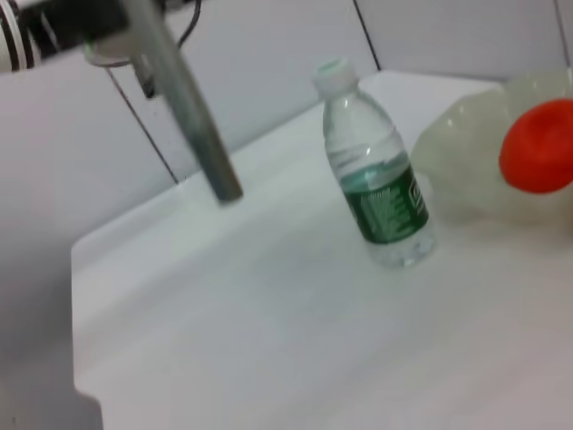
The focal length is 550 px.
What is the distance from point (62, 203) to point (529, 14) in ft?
2.27

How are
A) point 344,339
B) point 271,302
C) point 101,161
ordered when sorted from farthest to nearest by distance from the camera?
point 101,161 > point 271,302 > point 344,339

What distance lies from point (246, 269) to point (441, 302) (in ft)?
0.74

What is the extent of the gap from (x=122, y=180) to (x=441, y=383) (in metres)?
0.66

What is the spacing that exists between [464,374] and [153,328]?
31.5 centimetres

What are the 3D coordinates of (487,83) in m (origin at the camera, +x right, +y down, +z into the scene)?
(0.260, -0.170, 0.714)

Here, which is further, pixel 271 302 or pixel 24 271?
pixel 24 271

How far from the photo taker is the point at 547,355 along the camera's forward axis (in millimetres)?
333

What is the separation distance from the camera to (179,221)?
753 millimetres

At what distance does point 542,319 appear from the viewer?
35.7 cm

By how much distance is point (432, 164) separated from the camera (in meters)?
0.49

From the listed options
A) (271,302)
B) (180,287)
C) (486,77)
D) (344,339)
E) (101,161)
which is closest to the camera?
(344,339)

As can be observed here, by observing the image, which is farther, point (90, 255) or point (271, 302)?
point (90, 255)

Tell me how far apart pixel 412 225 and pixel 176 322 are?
0.25m

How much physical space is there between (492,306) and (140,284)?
1.340 feet

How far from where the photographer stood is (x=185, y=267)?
63.2 centimetres

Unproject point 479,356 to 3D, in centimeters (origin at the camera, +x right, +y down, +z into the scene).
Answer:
(12.3, 9.1, 35.2)

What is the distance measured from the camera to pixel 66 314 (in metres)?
0.91

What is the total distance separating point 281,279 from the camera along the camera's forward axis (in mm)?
525

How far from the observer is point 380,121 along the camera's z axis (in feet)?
1.36

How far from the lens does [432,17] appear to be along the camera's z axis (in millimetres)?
758

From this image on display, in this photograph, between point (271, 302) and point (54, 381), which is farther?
point (54, 381)

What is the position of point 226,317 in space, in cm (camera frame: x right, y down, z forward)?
(-5.6, 9.5, 51.0)
